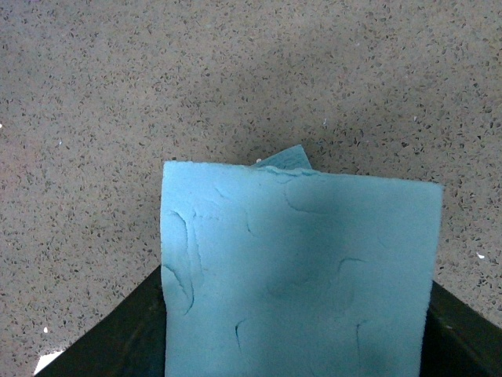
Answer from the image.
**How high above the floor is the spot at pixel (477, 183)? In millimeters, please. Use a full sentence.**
Measured up from the floor, the spot at pixel (477, 183) is at 0mm.

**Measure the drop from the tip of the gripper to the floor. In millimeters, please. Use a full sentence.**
The fingertips are 93mm off the floor.

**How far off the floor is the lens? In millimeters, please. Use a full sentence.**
The camera is 196mm above the floor.

